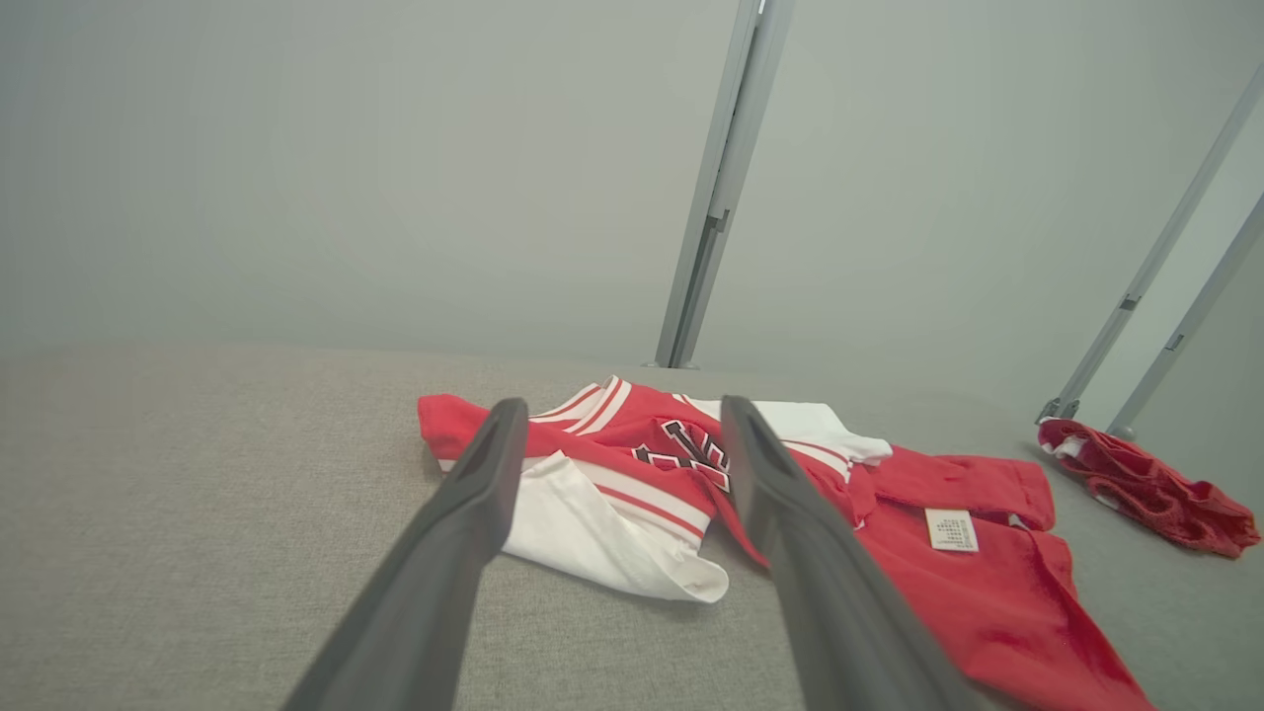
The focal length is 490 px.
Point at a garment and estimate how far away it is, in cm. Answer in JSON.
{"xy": [1165, 495], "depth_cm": 37.1}
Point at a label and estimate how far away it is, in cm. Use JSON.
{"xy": [950, 524], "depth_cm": 30.1}
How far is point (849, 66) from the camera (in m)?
0.660
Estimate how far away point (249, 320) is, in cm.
62.0
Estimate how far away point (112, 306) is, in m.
0.569
